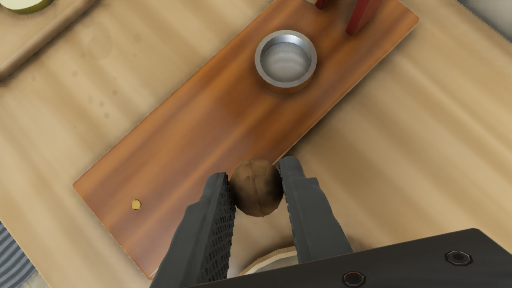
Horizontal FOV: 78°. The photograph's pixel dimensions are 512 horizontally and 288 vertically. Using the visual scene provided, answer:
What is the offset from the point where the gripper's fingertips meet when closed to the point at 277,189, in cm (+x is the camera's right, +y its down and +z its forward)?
(1.1, 0.1, -1.6)

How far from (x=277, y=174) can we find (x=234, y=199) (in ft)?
0.09

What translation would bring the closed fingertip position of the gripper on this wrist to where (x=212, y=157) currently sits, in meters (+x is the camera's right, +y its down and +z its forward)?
(-0.034, -0.013, 0.063)

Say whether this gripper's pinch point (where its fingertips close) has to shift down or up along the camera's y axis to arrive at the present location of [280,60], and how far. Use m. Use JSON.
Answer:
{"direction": "up", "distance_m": 0.091}

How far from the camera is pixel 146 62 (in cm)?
28.5

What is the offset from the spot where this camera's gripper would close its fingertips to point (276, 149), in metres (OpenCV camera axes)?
(0.015, -0.019, 0.061)

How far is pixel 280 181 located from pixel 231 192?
0.03 metres

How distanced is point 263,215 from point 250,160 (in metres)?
0.03

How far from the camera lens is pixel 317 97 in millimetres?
252

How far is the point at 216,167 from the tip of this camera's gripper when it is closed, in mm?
69

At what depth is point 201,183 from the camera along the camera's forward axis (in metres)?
0.24

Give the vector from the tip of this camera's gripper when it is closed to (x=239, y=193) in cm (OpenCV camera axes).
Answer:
(-0.9, 0.3, -1.7)

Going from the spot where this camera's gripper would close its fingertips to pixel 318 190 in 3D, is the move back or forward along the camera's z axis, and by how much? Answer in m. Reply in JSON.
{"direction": "back", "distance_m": 0.055}

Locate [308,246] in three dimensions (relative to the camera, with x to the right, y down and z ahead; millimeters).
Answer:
(16, 31, 96)

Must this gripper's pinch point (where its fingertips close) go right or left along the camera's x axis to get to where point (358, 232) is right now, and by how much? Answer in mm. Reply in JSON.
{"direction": "right", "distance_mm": 80}

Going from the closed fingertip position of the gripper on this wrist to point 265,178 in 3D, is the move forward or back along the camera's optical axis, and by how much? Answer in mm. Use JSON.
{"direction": "back", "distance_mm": 19}

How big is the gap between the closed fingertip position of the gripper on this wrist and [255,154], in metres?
0.06

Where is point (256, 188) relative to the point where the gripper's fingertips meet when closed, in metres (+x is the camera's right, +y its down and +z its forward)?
(0.000, 0.000, -0.021)

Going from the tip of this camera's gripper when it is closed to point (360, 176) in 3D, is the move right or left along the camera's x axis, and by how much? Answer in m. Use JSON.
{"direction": "right", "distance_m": 0.084}

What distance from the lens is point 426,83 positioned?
0.879ft
